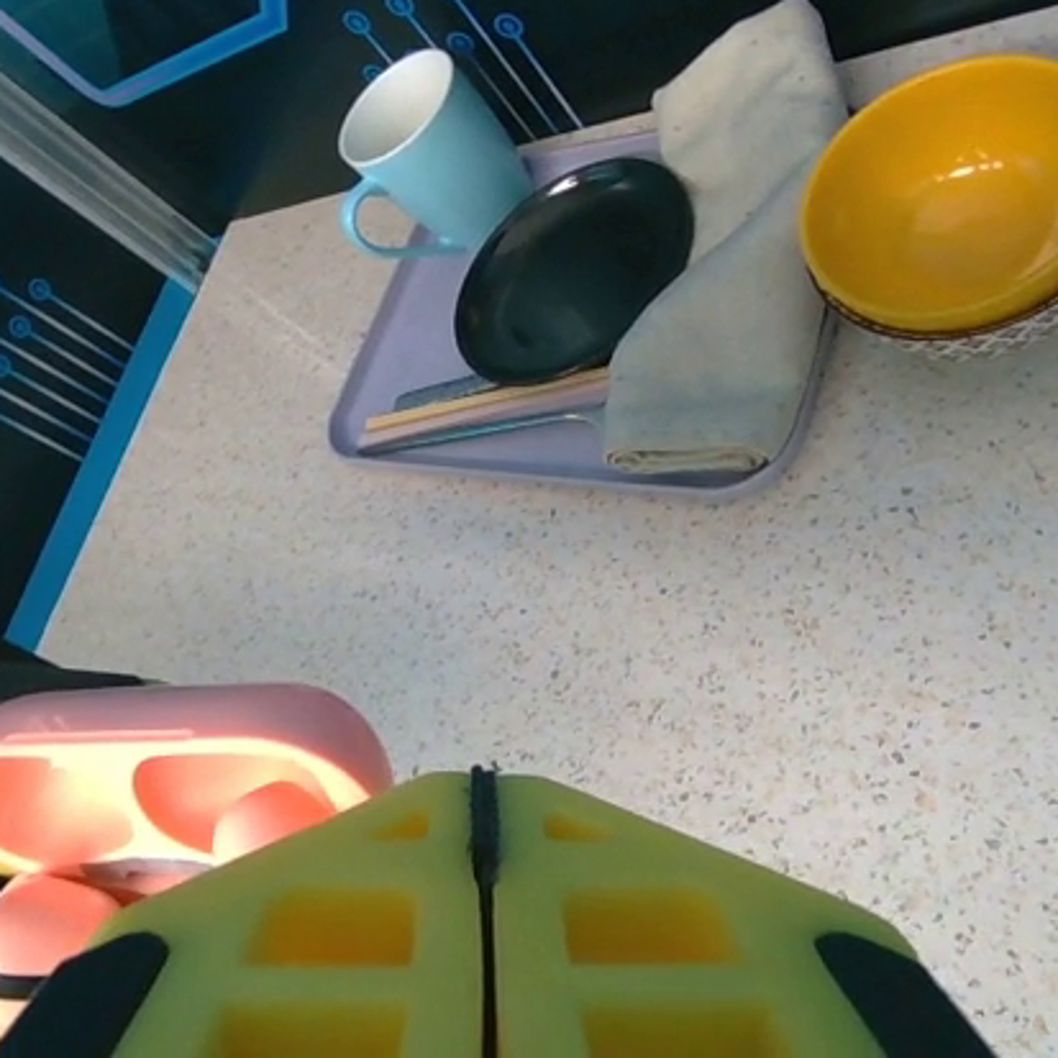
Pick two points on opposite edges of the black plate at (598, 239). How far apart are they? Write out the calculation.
Physical span ≈ 14.8 cm
Edges: (485, 376), (660, 165)
Apparent span = sqrt((660 - 485)^2 + (376 - 165)^2) = 274 px
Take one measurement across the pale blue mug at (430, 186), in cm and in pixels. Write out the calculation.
Physical span ≈ 11.4 cm
Edges: (359, 96), (478, 247)
Apparent span = sqrt((478 - 359)^2 + (247 - 96)^2) = 192 px
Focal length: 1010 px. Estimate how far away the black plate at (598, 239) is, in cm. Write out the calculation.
Distance = focal length * physical span / apparent span = 1010 * 14.8 / 274 = 54.6 cm
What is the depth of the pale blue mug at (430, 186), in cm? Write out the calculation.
Distance = focal length * physical span / apparent span = 1010 * 11.4 / 192 = 60.0 cm
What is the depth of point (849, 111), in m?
0.481
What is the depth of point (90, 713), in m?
0.111
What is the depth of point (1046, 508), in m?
0.367
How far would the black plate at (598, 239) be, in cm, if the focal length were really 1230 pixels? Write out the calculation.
Distance = focal length * physical span / apparent span = 1230 * 14.8 / 274 = 66.4 cm
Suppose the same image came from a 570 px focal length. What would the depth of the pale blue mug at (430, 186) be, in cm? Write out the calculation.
Distance = focal length * physical span / apparent span = 570 * 11.4 / 192 = 33.8 cm
